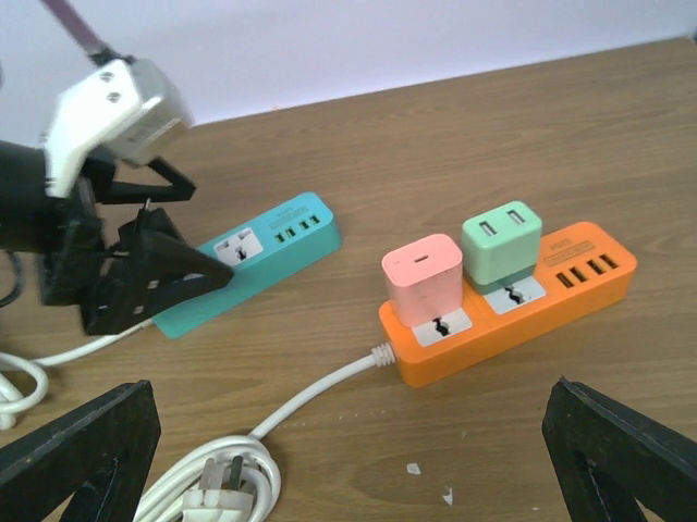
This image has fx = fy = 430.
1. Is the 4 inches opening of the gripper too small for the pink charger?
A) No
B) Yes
A
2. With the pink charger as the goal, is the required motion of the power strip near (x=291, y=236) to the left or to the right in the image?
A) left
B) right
B
